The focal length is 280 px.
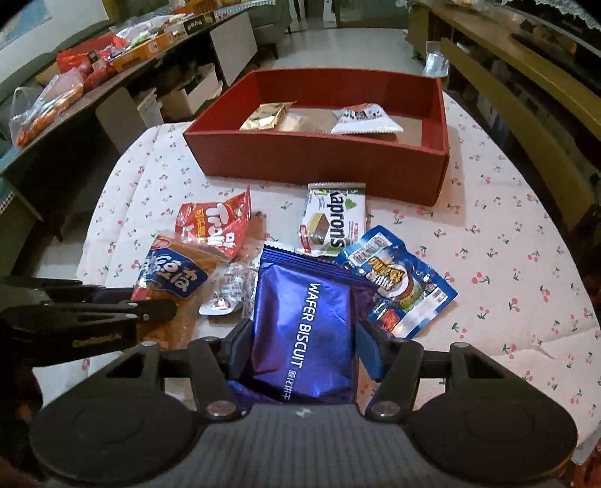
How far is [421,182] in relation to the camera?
23.9cm

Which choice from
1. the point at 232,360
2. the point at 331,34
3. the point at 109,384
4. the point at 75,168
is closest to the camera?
the point at 109,384

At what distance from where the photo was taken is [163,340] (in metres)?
0.195

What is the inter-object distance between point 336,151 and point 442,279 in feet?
0.484

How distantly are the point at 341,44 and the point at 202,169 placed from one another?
1.825 m

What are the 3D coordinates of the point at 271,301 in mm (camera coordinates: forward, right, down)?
(148, -17, 22)

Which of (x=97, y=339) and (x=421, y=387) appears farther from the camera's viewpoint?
(x=421, y=387)

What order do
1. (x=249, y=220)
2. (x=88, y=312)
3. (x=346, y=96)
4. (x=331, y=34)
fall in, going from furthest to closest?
(x=331, y=34) > (x=346, y=96) > (x=249, y=220) > (x=88, y=312)

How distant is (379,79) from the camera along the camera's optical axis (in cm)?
31.8

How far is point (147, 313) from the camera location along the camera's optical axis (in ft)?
0.553

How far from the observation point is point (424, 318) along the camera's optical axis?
20.0 cm

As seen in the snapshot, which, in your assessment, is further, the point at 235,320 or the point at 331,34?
the point at 331,34

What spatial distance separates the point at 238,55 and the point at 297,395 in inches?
54.95

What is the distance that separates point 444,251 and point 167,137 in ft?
1.510

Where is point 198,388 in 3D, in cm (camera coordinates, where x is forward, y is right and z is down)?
(6.2, -2.7, 3.2)

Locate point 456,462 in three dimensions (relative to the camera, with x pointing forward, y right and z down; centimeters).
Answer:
(3.5, 2.8, 3.7)

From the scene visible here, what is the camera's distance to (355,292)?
0.151 metres

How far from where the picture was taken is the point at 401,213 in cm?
26.2

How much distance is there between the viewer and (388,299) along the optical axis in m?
0.205

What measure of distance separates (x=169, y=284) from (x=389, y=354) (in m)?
0.177

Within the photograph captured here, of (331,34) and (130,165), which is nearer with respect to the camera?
(130,165)

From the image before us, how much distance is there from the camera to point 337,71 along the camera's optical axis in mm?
330

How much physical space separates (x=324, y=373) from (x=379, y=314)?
93 mm
